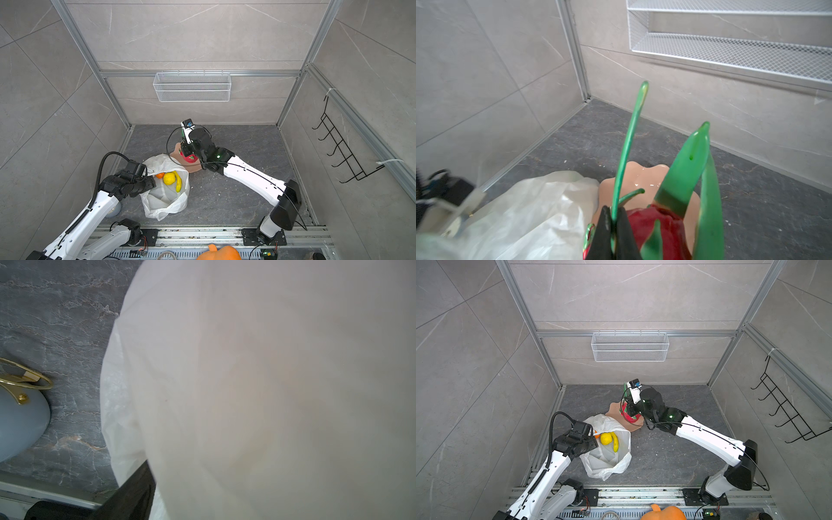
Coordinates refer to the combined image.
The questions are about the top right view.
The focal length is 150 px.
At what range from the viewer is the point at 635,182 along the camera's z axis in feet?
1.345

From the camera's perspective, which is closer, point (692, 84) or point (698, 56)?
point (698, 56)

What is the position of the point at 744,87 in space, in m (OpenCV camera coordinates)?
(0.334, -0.103, 0.382)

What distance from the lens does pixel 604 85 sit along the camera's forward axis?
688 mm

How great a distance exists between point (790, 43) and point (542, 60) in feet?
2.326

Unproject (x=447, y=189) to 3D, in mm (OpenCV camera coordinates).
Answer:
(-229, 75, 195)

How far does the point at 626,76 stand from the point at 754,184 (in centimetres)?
52.6

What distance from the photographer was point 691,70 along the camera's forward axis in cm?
43.6

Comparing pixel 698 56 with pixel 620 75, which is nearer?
pixel 698 56

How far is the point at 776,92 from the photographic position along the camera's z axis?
1.154ft

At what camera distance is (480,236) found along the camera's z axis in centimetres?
19.4

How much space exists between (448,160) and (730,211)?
0.822 m

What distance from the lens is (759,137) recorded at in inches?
16.73

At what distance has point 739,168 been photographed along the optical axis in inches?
17.69

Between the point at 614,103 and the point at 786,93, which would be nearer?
the point at 786,93

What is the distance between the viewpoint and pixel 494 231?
202 mm

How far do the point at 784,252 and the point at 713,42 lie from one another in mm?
465
